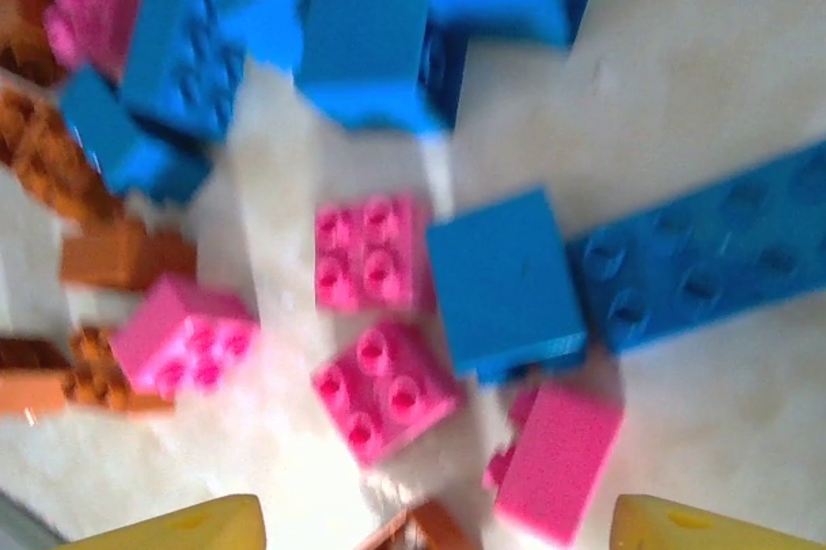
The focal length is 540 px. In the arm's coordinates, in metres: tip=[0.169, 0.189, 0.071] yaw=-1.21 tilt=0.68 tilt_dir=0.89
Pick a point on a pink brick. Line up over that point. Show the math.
Pink brick: pixel (545, 477)
Spot straight below the gripper: (492, 488)
Error right in the picture ≈ 0.013 m
Error up in the picture ≈ 0.004 m
Picture right, in the arm's axes = (cos(yaw), sin(yaw)) = (cos(-1.21), sin(-1.21)) = (0.353, -0.936)
Picture up, in the arm's axes = (-sin(yaw), cos(yaw)) = (0.936, 0.353)
Move = error right * picture right + error up * picture up = 0.013 * (0.353, -0.936) + 0.004 * (0.936, 0.353) = (0.008, -0.011) m
Target = tip + move = (0.169, 0.189) + (0.008, -0.011) = (0.177, 0.178) m
Length of the move = sqrt(0.008^2 + (-0.011)^2) = 0.014 m
Lined up to begin with (within 0.02 m)? 0.014 < 0.02, so yes
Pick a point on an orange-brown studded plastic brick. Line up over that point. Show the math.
Orange-brown studded plastic brick: pixel (116, 255)
Spot straight below the gripper: (492, 488)
Error right in the picture ≈ -0.125 m
Error up in the picture ≈ 0.066 m
Picture right, in the arm's axes = (cos(yaw), sin(yaw)) = (cos(-1.21), sin(-1.21)) = (0.353, -0.936)
Picture up, in the arm's axes = (-sin(yaw), cos(yaw)) = (0.936, 0.353)
Move = error right * picture right + error up * picture up = -0.125 * (0.353, -0.936) + 0.066 * (0.936, 0.353) = (0.018, 0.140) m
Target = tip + move = (0.169, 0.189) + (0.018, 0.140) = (0.187, 0.329) m
Length of the move = sqrt(0.018^2 + 0.140^2) = 0.141 m
Lined up to begin with (within 0.02 m)? 0.141 >= 0.02, so no
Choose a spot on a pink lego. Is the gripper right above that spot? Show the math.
Pink lego: pixel (387, 391)
Spot straight below the gripper: (492, 488)
Error right in the picture ≈ -0.031 m
Error up in the picture ≈ 0.022 m
Picture right, in the arm's axes = (cos(yaw), sin(yaw)) = (cos(-1.21), sin(-1.21)) = (0.353, -0.936)
Picture up, in the arm's axes = (-sin(yaw), cos(yaw)) = (0.936, 0.353)
Move = error right * picture right + error up * picture up = -0.031 * (0.353, -0.936) + 0.022 * (0.936, 0.353) = (0.010, 0.037) m
Target = tip + move = (0.169, 0.189) + (0.010, 0.037) = (0.179, 0.226) m
Length of the move = sqrt(0.010^2 + 0.037^2) = 0.038 m
Lined up (within 0.02 m)? 0.038 >= 0.02, so no
